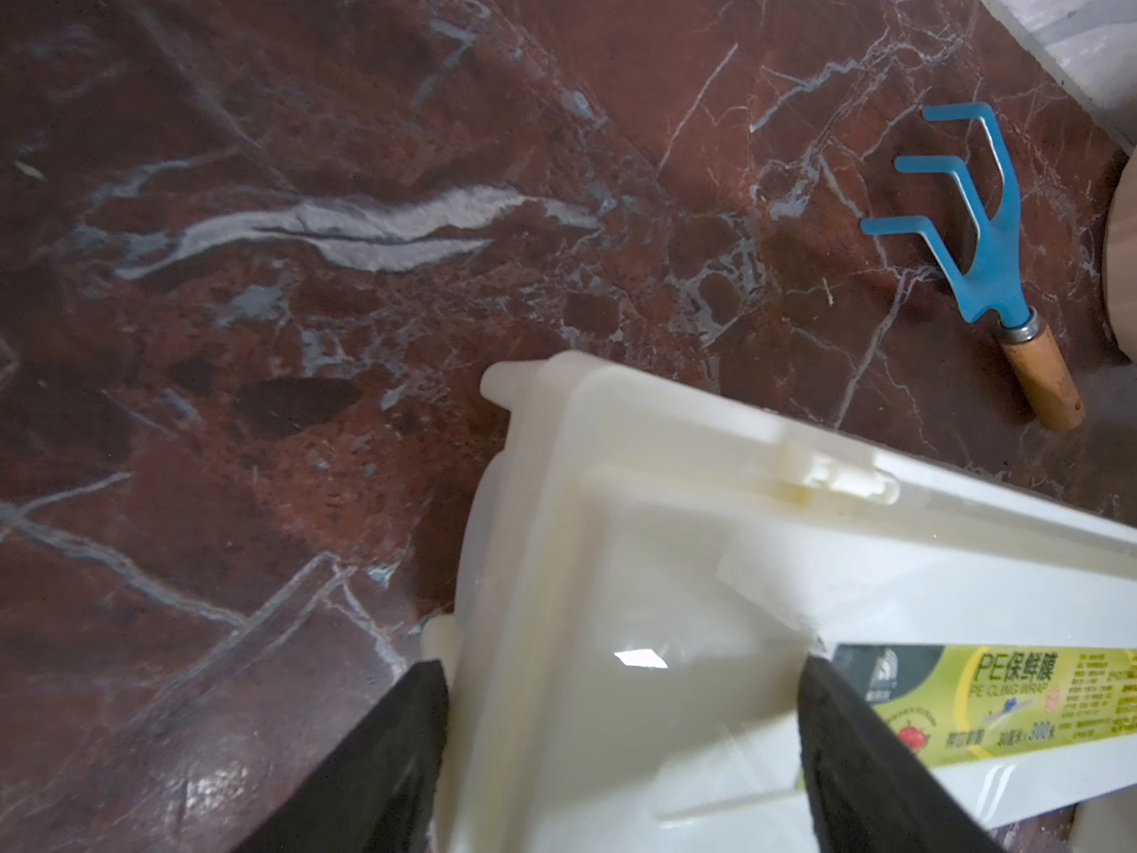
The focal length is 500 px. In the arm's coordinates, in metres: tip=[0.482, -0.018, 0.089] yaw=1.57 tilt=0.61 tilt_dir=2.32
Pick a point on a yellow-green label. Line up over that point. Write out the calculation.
Yellow-green label: pixel (972, 701)
Where the gripper would land: (619, 686)
Error right in the picture ≈ 0.095 m
Error up in the picture ≈ -0.024 m
Picture right, in the arm's axes = (cos(yaw), sin(yaw)) = (cos(1.57), sin(1.57)) = (0.001, 1.000)
Picture up, in the arm's axes = (-sin(yaw), cos(yaw)) = (-1.000, 0.001)
Move = error right × picture right + error up × picture up = 0.095 × (0.001, 1.000) + (-0.024) × (-1.000, 0.001) = (0.024, 0.095) m
New position = tip + move = (0.482, -0.018) + (0.024, 0.095) = (0.506, 0.077) m
Length of the move = √(0.024² + 0.095²) = 0.098 m
Lined up before the move (within 0.02 m)? 0.098 ≥ 0.02, so no
